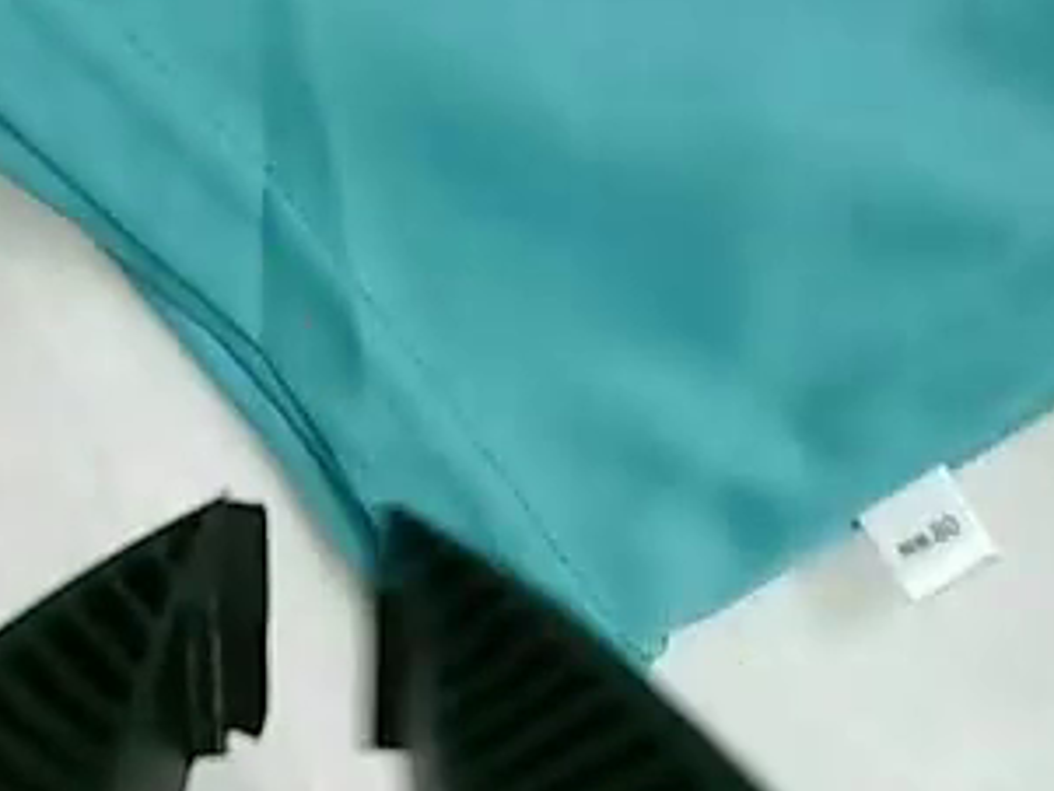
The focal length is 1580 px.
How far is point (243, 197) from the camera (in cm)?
22.7
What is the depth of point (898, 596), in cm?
22.8
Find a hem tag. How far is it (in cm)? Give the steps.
Location: (933, 533)
Opposite edges: (900, 490), (955, 579)
Apparent span = √((955 − 900)² + (579 − 490)²) = 105 px
Real span ≈ 1.5 cm
Distance = focal length × real span / apparent span = 1580 × 1.5 / 105 = 22.6 cm
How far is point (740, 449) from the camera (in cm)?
22.6
